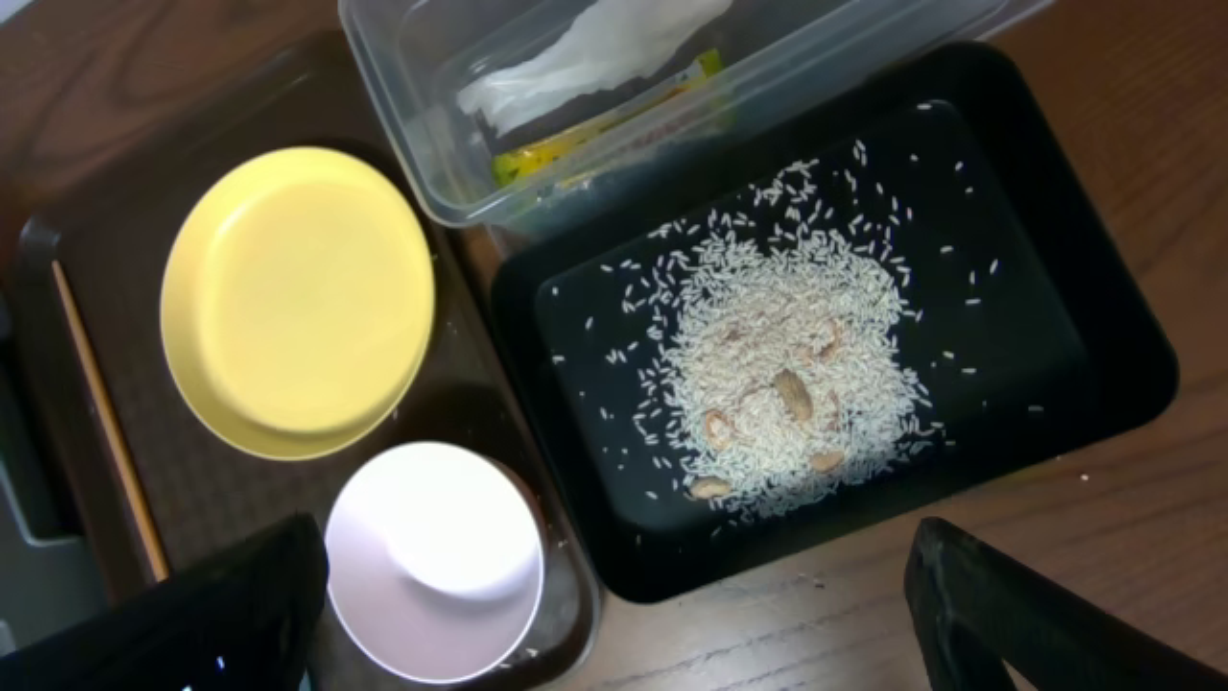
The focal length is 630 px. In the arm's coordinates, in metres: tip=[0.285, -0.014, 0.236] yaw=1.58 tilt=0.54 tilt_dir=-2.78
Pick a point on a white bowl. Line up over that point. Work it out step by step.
White bowl: pixel (432, 534)
Where the gripper would land: (705, 443)
Gap right in the image ~ -0.154 m
Gap up in the image ~ -0.054 m
Image right, in the arm's axes = (cos(yaw), sin(yaw)) = (cos(1.58), sin(1.58)) = (-0.009, 1.000)
Image up, in the arm's axes = (-sin(yaw), cos(yaw)) = (-1.000, -0.009)
Move = gap right * image right + gap up * image up = -0.154 * (-0.009, 1.000) + (-0.054) * (-1.000, -0.009) = (0.055, -0.154) m
New position = tip + move = (0.285, -0.014) + (0.055, -0.154) = (0.340, -0.168) m
Distance to move = sqrt(0.055**2 + (-0.154)**2) = 0.164 m
Lined up to begin with (within 0.02 m)? 0.164 >= 0.02, so no
